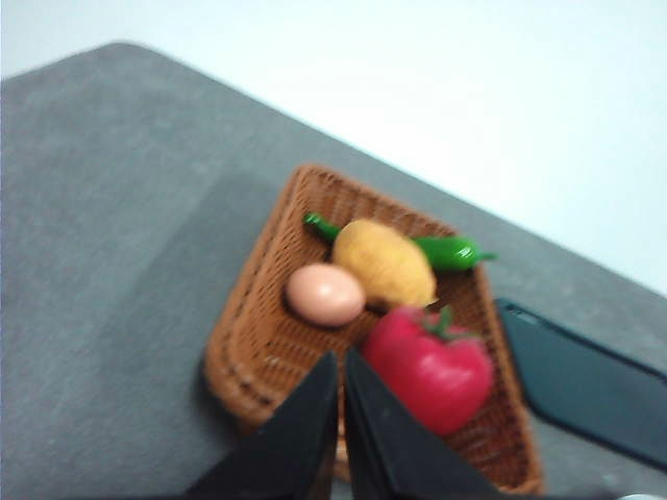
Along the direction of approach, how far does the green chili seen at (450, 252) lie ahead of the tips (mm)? The green chili seen at (450, 252) is 289 mm ahead.
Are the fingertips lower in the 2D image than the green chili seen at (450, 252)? Yes.
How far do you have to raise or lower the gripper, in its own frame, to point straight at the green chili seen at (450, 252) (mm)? The up/down offset of the green chili seen at (450, 252) from the tool axis, in the gripper's own frame, is 78 mm down.
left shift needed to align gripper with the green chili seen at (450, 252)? No
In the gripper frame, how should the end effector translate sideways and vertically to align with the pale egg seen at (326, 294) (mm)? In gripper coordinates, pointing the fingers straight at the pale egg seen at (326, 294) calls for a shift of 11 mm left and 72 mm down.
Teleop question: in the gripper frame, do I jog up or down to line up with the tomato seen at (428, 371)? For pointing at the tomato seen at (428, 371), the required vertical shift in the gripper's frame is down.
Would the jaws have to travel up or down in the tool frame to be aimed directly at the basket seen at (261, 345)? In the gripper frame, the vertical direction toward the basket seen at (261, 345) is down.
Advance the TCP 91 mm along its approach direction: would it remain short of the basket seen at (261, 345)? Yes
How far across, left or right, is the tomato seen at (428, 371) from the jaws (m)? Roughly 0.049 m right.
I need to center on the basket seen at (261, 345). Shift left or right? left
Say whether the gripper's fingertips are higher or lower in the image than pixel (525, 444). The gripper's fingertips are higher in the image.
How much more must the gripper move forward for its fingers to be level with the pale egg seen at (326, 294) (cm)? About 19.1 cm.
